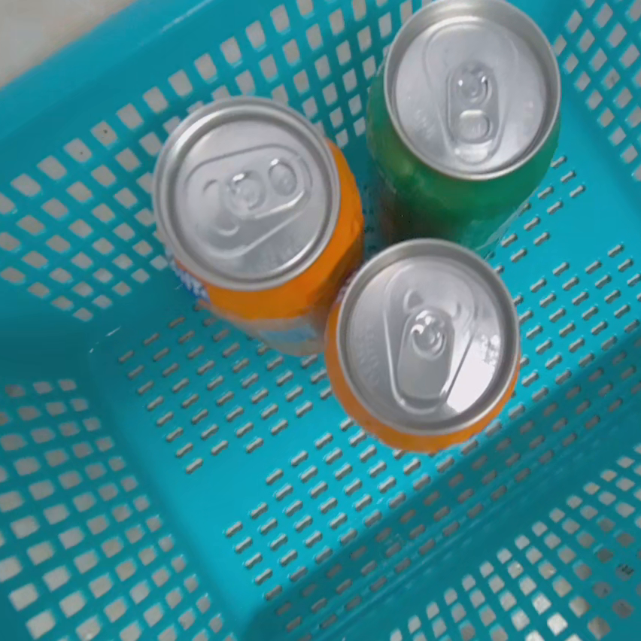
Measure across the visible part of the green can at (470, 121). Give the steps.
True span ≈ 5.9 cm
Edge pixels: (368, 110), (558, 132)
Span in the image = √((558 - 368)² + (132 - 110)²) = 191 px
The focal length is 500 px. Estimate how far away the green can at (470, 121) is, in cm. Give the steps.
Distance from the camera = focal length × true span / span in the image = 500 × 5.9 / 191 = 15.4 cm
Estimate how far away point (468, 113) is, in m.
0.154
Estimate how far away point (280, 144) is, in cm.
14.9
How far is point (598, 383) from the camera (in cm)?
26.4
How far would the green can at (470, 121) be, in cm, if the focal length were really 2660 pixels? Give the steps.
Distance from the camera = focal length × true span / span in the image = 2660 × 5.9 / 191 = 82.2 cm
